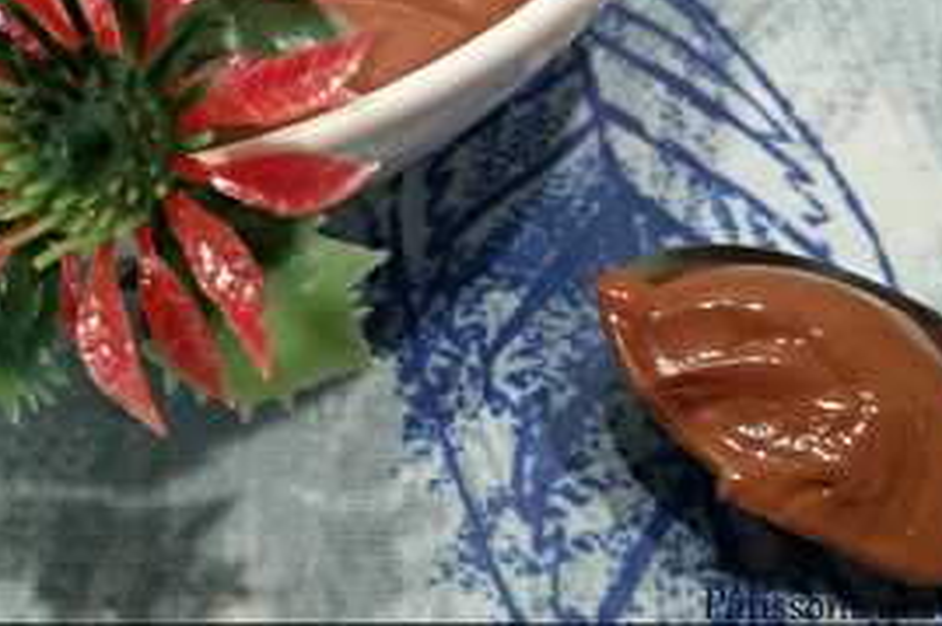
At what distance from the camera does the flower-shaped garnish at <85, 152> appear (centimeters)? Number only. 27.1
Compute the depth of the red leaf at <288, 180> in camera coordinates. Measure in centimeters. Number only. 26.9
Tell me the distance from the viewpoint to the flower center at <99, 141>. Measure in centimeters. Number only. 27.1
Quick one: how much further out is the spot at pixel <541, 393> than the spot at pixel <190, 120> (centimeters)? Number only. 5.9
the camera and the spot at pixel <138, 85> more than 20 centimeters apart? yes
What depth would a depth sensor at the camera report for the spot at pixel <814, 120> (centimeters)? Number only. 35.2
